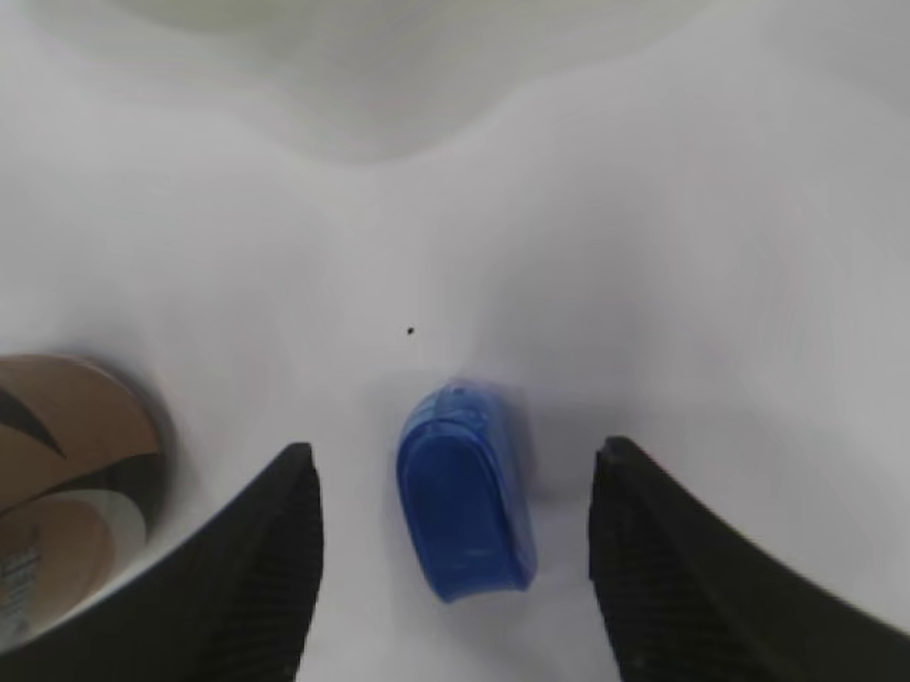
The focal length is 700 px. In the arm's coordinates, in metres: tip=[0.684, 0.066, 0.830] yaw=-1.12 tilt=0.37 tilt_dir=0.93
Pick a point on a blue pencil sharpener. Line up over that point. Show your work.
Blue pencil sharpener: pixel (465, 488)
Where the gripper would land: (451, 458)
Gap right in the image ≈ 0.002 m
Gap up in the image ≈ -0.005 m
Image right, in the arm's axes = (cos(yaw), sin(yaw)) = (cos(-1.12), sin(-1.12)) = (0.436, -0.900)
Image up, in the arm's axes = (-sin(yaw), cos(yaw)) = (0.900, 0.436)
Move = gap right × image right + gap up × image up = 0.002 × (0.436, -0.900) + (-0.005) × (0.900, 0.436) = (-0.004, -0.004) m
Target = tip + move = (0.684, 0.066) + (-0.004, -0.004) = (0.680, 0.062) m
Length of the move = √((-0.004)² + (-0.004)²) = 0.006 m
Lined up to begin with (within 0.02 m)? 0.006 < 0.02, so yes
